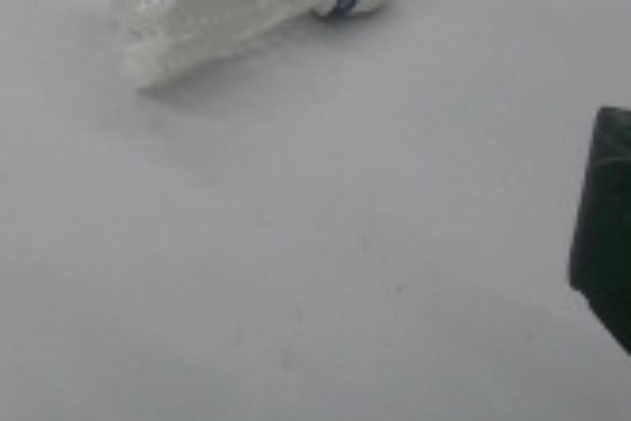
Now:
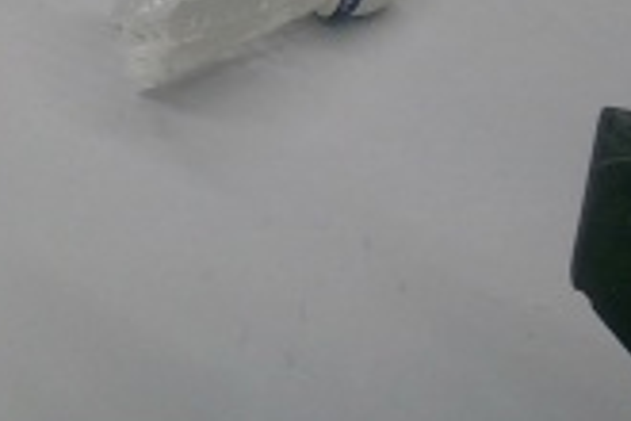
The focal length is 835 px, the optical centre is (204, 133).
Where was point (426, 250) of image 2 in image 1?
[423, 251]
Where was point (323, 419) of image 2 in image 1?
[319, 420]
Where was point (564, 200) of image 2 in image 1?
[562, 201]
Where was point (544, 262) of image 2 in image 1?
[542, 262]
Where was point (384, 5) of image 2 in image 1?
[382, 3]
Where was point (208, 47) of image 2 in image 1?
[205, 45]
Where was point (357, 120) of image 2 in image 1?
[355, 119]
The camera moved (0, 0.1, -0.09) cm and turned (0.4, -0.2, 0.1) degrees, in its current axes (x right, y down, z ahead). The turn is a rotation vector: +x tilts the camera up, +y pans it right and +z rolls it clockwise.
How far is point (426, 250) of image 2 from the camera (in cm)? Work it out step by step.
Match in image 1: (423, 251)
Lens distortion: small
Without the rotation = (423, 251) rotated by (-0.4, 0.2, -0.1) degrees = (427, 257)
Parallax in y = 257 - 250 = 7 px, too small to triangulate
Depth ≈ 17.8 cm
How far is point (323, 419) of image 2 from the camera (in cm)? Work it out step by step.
Match in image 1: (319, 420)
Lens distortion: small
Without the rotation = (319, 420) rotated by (-0.4, 0.2, -0.1) degrees = (323, 426)
Parallax in y = 426 - 419 = 7 px, too small to triangulate
Depth ≈ 15.2 cm
